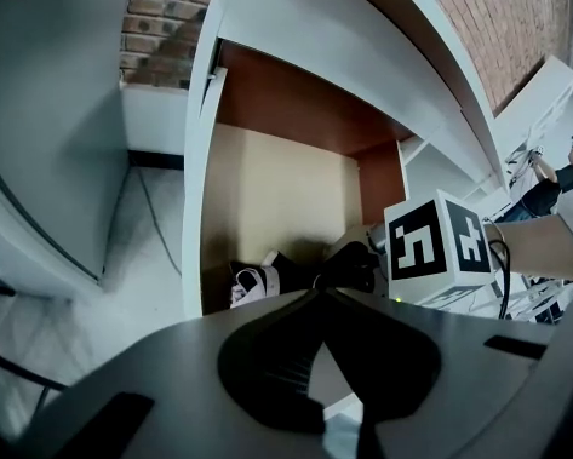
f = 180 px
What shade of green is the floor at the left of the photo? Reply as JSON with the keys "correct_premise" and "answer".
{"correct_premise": false, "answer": "The floor isn't green; it is whitish grey."}
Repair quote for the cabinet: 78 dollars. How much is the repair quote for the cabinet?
78 dollars
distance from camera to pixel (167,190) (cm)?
~70.3 centimetres
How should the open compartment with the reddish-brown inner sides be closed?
Push its front gently and evenly, checking that nothing is caught in the way.
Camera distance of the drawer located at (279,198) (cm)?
~26.5 centimetres
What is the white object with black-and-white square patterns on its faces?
A cube with fiducial markers
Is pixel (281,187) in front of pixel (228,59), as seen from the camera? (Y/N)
N
